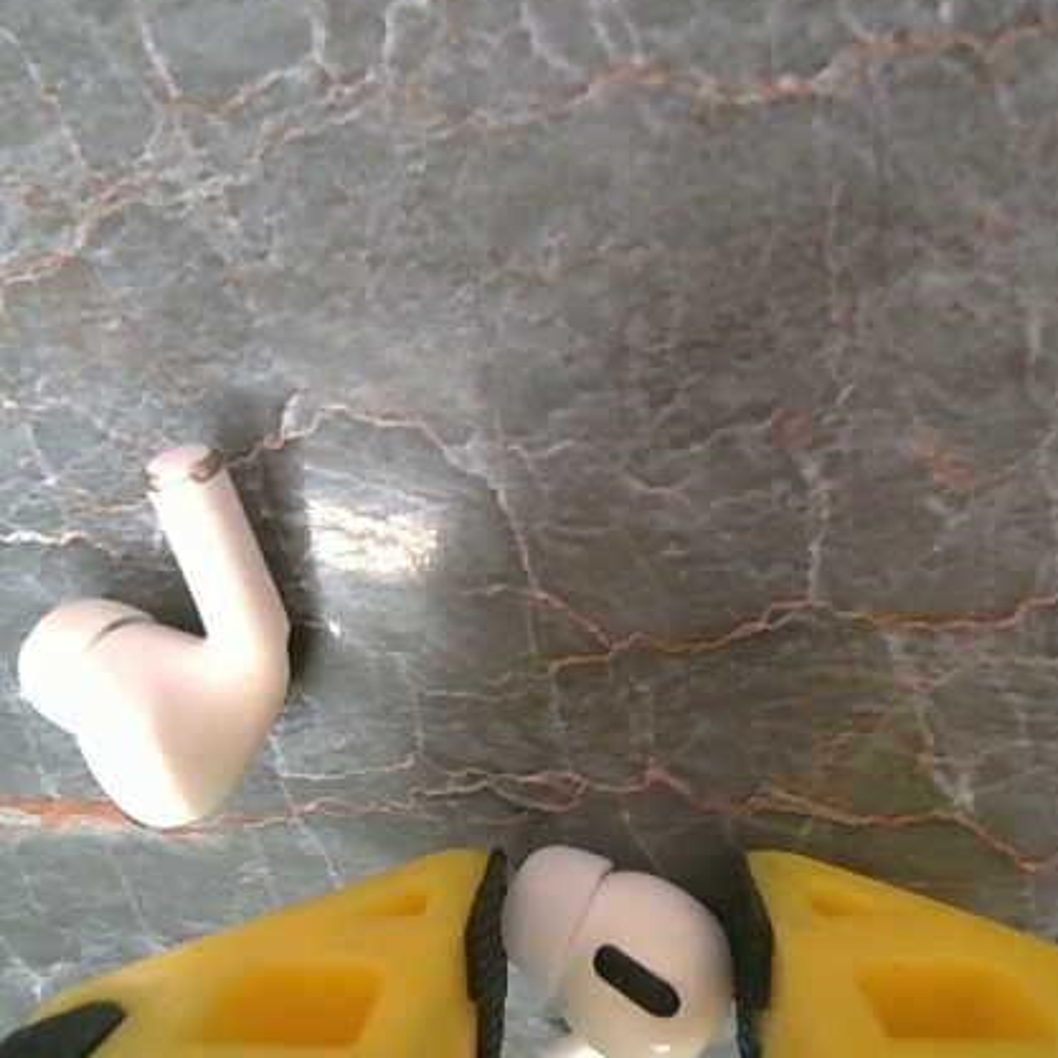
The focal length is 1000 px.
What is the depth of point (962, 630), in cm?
7.7
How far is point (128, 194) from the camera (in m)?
0.076
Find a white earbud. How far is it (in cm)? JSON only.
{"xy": [635, 962], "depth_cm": 8.3}
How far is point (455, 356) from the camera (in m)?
0.076
